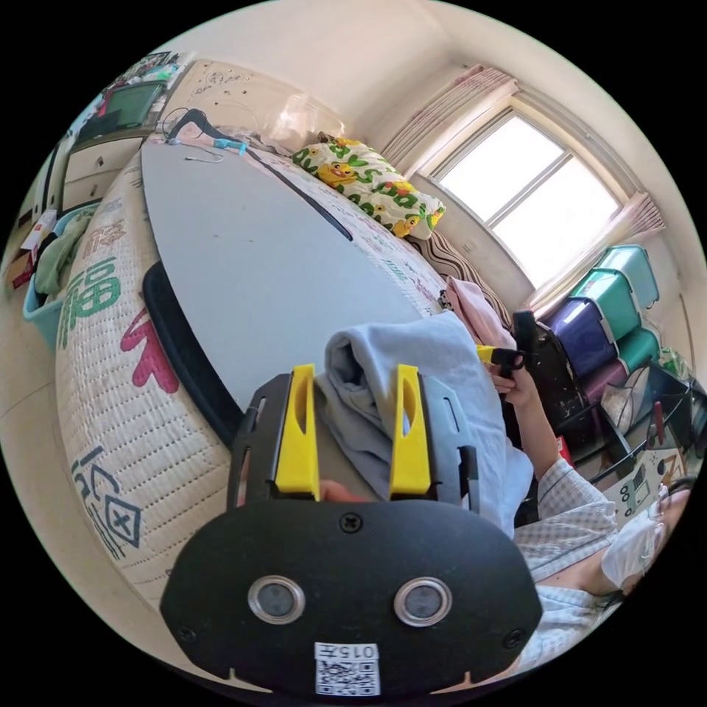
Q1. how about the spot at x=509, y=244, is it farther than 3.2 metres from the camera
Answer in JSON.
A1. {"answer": false}

